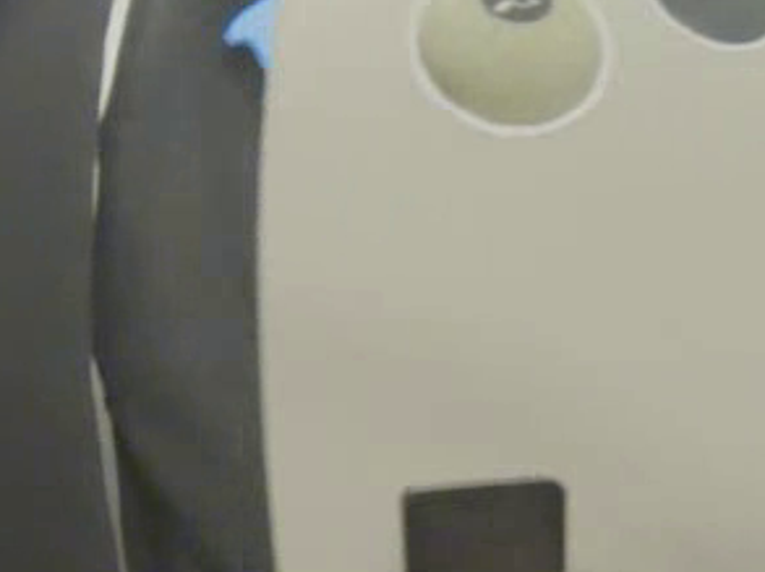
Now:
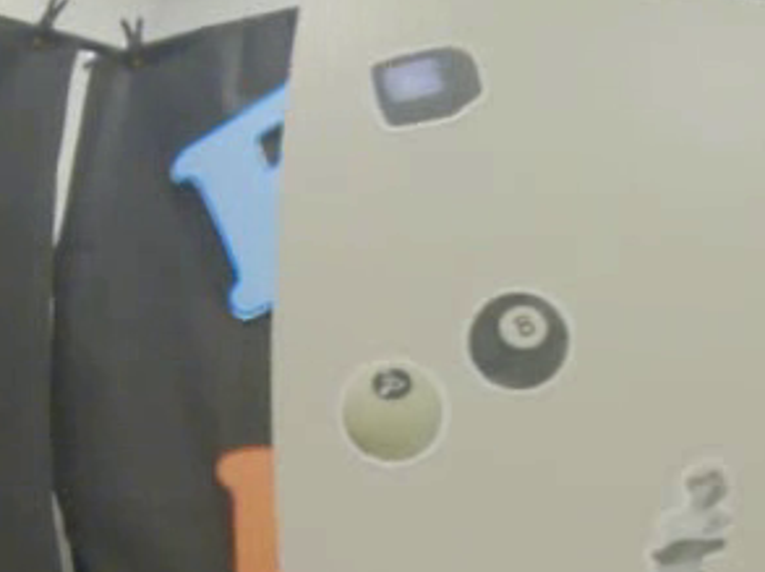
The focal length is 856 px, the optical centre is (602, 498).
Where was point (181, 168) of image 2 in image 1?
[234, 32]
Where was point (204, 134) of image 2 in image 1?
out of view
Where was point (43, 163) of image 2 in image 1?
[89, 39]
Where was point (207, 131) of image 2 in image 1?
out of view
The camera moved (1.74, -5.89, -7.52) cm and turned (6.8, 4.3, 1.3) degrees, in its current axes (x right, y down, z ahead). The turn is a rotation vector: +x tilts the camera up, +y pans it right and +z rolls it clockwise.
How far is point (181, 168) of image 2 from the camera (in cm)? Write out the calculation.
In image 1: (234, 32)
Lens distortion: too large to triangulate
Estimated depth ~ 102.9 cm
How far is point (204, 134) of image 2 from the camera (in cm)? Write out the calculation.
In image 1: out of view, so can't triangulate
Estimated depth ~ 102.5 cm
